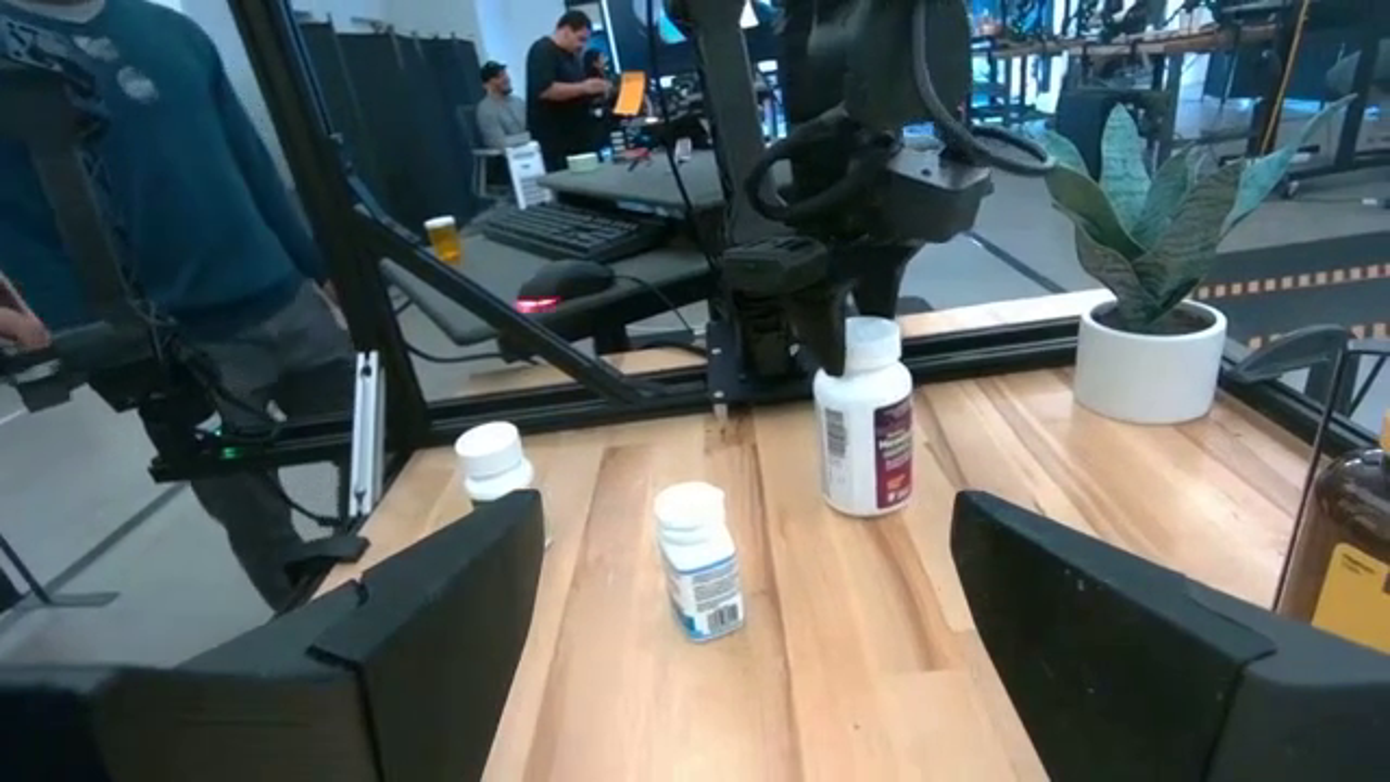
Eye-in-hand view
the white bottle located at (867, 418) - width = 6 cm
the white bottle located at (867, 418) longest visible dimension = 14 cm
